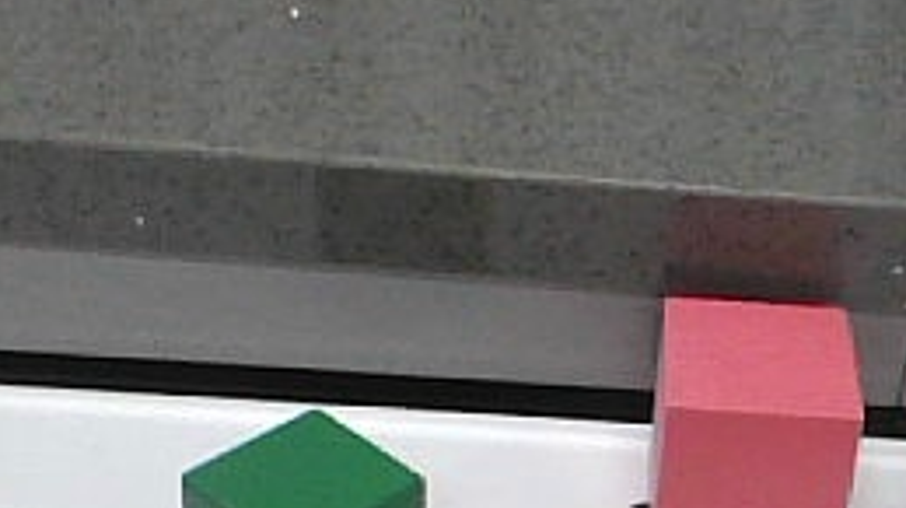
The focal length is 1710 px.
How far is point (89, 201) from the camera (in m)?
0.541
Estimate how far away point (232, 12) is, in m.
0.615
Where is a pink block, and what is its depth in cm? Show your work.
Pixel: (760, 397)
Opposite edges: (654, 427), (860, 440)
Size in the image = √((860 - 654)² + (440 - 427)²) = 206 px
Physical size ≈ 6.1 cm
Distance = focal length × physical size / size in the image = 1710 × 6.1 / 206 = 50.6 cm
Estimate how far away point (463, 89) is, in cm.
58.1
